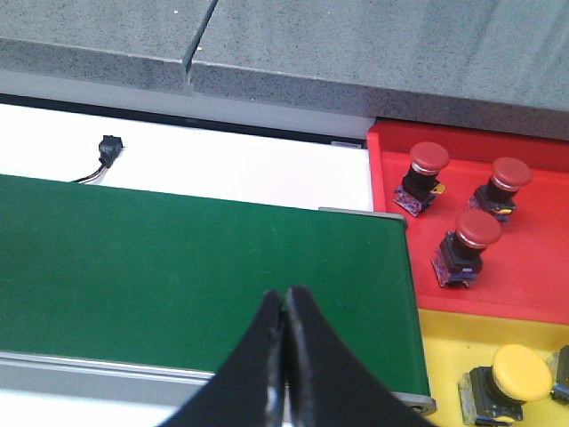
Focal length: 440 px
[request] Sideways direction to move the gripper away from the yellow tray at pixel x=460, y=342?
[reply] left
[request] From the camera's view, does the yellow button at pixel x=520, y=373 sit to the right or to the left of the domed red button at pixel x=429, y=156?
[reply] right
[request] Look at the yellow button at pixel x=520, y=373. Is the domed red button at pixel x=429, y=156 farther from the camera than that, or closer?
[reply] farther
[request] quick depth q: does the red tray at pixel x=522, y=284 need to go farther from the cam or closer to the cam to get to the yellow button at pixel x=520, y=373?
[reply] closer
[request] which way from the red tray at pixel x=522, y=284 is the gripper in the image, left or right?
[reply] left
